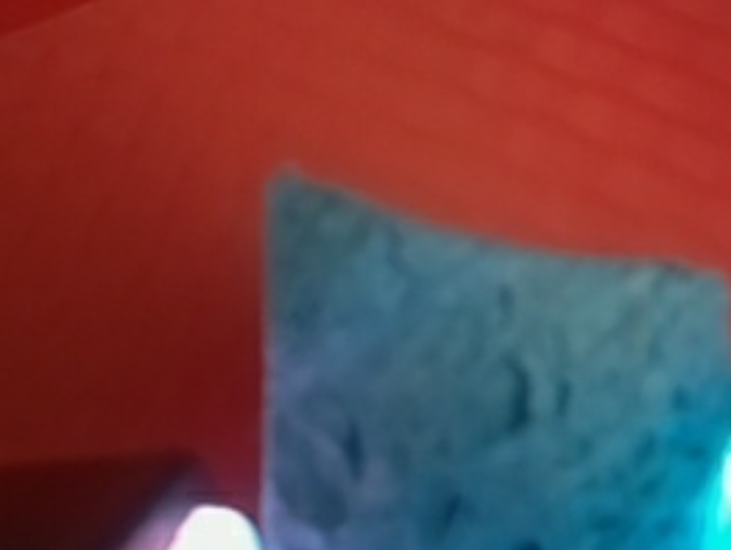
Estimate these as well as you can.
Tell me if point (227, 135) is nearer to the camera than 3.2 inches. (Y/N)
N
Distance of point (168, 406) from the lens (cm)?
13.1 centimeters
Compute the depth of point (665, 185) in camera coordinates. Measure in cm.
13.6 centimeters
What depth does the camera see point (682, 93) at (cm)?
13.7 centimeters
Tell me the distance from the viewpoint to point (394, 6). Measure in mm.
138 millimeters
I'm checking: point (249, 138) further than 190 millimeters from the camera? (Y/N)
N
